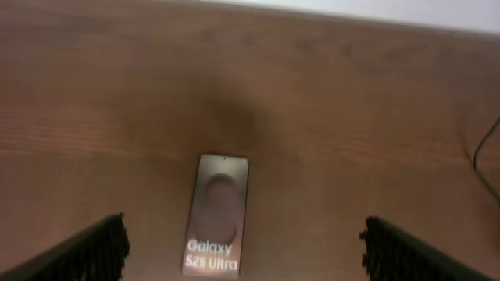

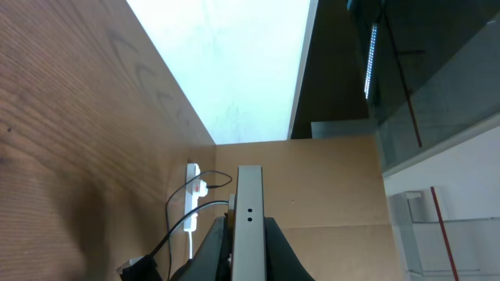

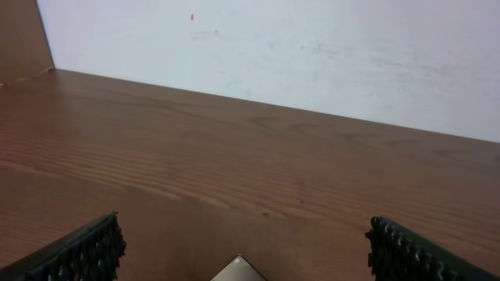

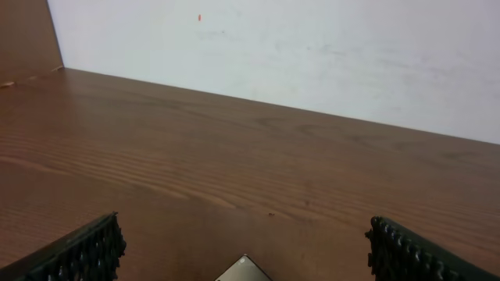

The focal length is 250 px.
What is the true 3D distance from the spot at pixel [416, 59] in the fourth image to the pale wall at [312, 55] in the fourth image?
8.6 inches
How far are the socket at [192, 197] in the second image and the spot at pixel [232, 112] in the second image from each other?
14.0 inches
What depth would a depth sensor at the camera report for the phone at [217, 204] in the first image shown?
14.4 inches
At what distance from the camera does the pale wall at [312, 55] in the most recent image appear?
21.9 inches
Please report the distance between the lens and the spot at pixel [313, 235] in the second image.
43.1 inches
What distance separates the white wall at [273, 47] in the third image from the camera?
22.0 inches
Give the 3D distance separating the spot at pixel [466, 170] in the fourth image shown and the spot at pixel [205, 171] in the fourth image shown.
18.8 inches
